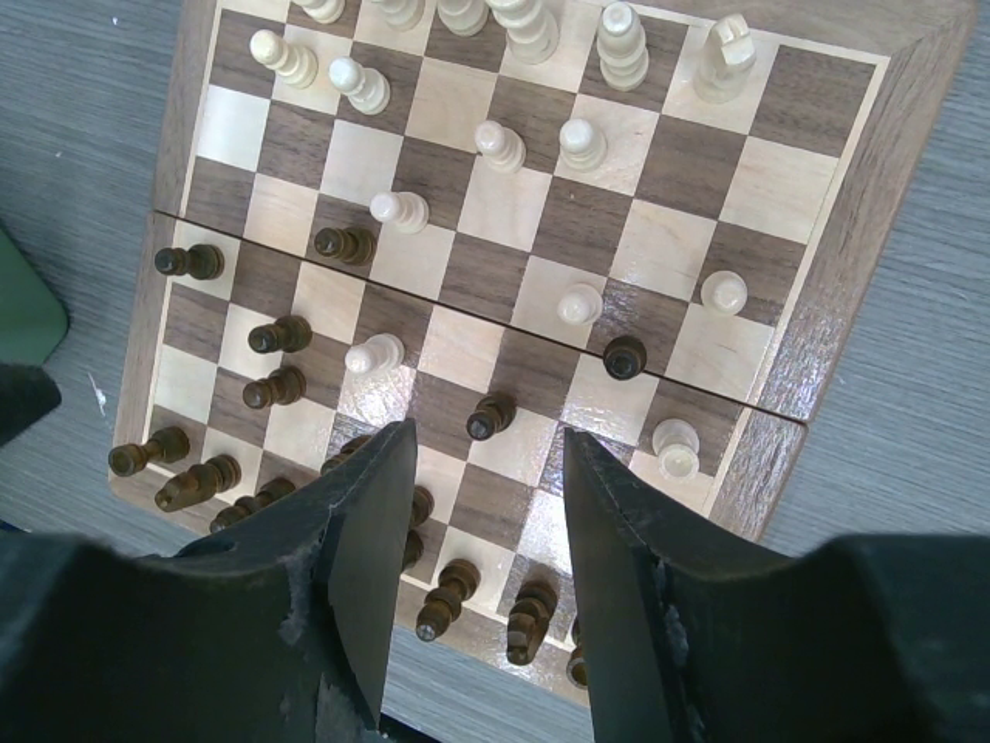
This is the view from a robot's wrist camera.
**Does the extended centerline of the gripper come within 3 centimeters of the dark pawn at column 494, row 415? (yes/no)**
No

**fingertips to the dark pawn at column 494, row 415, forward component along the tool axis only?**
47 millimeters

